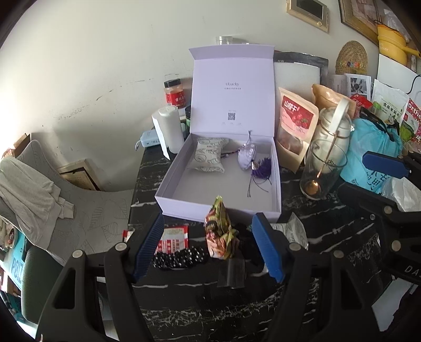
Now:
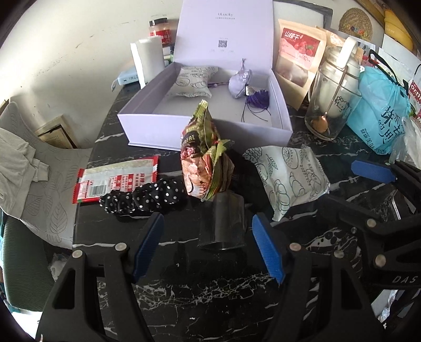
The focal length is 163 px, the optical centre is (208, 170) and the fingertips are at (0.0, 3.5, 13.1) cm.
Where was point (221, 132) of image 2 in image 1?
[232, 216]
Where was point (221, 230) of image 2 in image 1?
[230, 279]
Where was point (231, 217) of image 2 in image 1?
[237, 270]
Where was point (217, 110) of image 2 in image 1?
[229, 185]
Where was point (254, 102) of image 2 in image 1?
[257, 175]
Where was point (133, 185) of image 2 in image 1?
[171, 248]
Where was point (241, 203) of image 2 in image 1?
[243, 262]
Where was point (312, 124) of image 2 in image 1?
[305, 188]
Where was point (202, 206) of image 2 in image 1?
[219, 261]
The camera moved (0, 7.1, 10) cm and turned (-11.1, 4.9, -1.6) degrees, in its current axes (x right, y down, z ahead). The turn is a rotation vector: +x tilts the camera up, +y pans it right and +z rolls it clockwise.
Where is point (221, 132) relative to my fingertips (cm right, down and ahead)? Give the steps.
Match in image 1: (232, 216)
Lens distortion: small
Corrected for the turn = (232, 216) rotated by (11.1, -4.9, 1.6) degrees = (216, 183)
Parallax in y = 183 - 132 = 51 px
Pixels from centre = 183 - 170 = 13 px
Depth = (focal length · move down - pixels from centre · move ahead) / parallax = (163 · 7.1 - 13 · 10) / 51 = (1157.3 - 130) / 51 = 1027.3 / 51 = 20.1 cm
Right of the camera ≈ 1.7 cm
Down from the camera ≈ -4.9 cm
From the fingertips = (right, down, depth) - fingertips = (1.7, -4.9, 20.1) - (0.0, 3.5, 13.1) = (1.7, -8.4, 7.0) cm
Between the fingers? no
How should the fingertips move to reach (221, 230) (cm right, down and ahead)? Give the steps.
Match in image 1: (230, 279)
Lens distortion: too large to triangulate
Depth ≈ 12.9 cm
Right of the camera ≈ 1.0 cm
Down from the camera ≈ 5.0 cm
From the fingertips = (right, down, depth) - fingertips = (1.0, 5.0, 12.9) - (0.0, 3.5, 13.1) = (1.0, 1.5, -0.2) cm
Between the fingers? maybe
